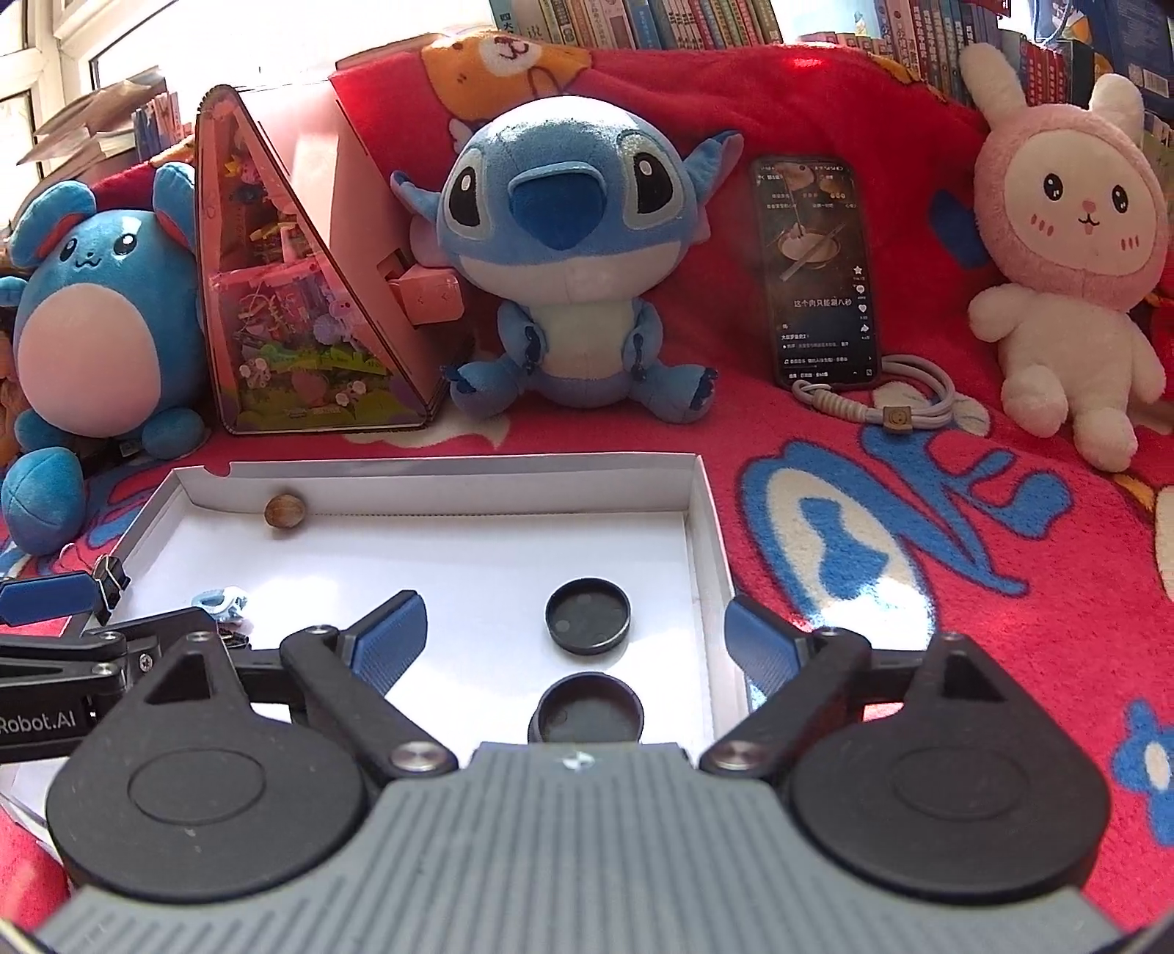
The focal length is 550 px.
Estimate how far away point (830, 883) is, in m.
0.035
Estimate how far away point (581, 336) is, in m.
0.301
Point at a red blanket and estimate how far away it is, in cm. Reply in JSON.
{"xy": [918, 514], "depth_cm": 24.0}
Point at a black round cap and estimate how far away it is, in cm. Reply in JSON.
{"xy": [588, 615], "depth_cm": 21.3}
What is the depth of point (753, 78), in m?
0.297
